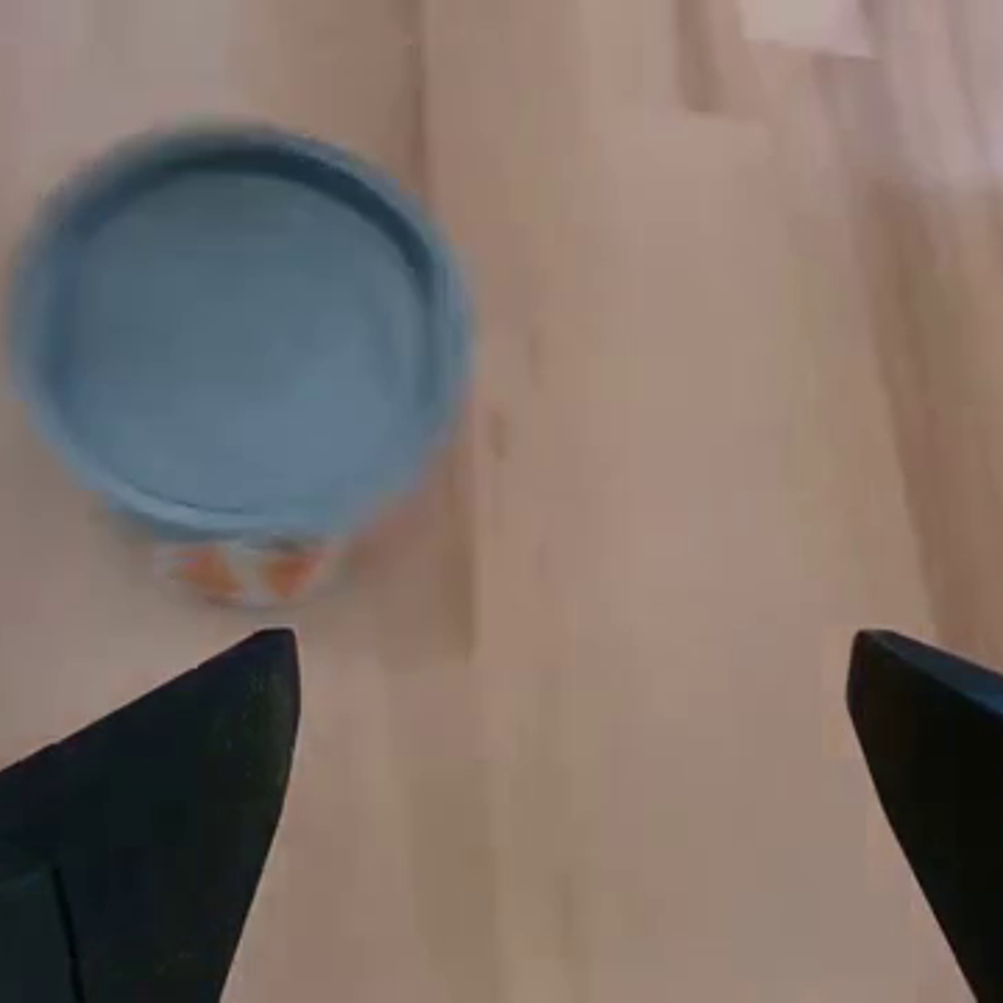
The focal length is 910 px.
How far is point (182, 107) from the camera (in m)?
0.198
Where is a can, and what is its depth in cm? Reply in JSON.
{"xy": [240, 310], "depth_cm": 13.7}
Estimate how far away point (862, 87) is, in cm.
25.6
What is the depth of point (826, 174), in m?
0.243
